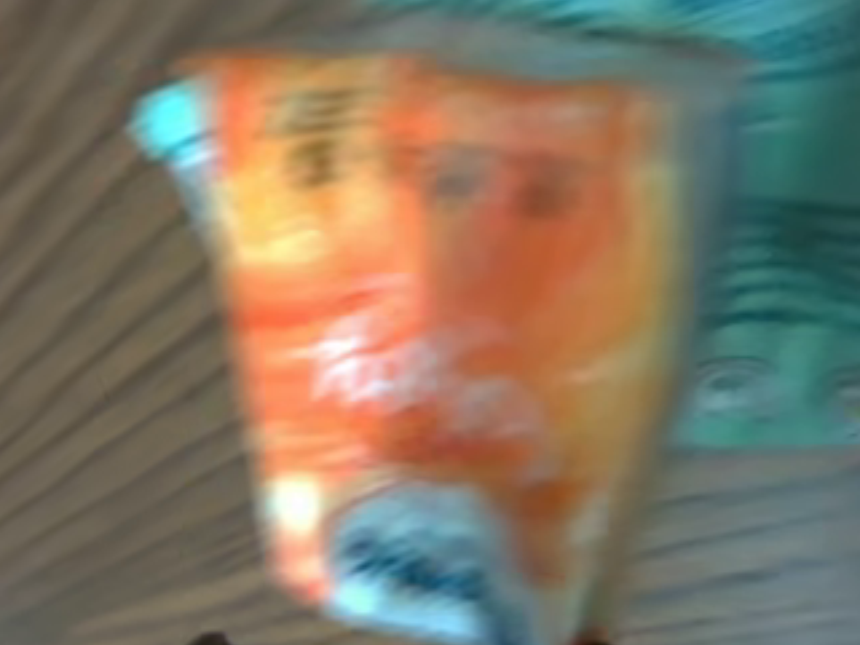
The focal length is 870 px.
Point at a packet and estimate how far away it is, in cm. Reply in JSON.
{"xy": [456, 172], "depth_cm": 8.0}
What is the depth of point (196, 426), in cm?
18.5
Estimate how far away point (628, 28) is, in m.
0.083
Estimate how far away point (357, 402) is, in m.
0.096
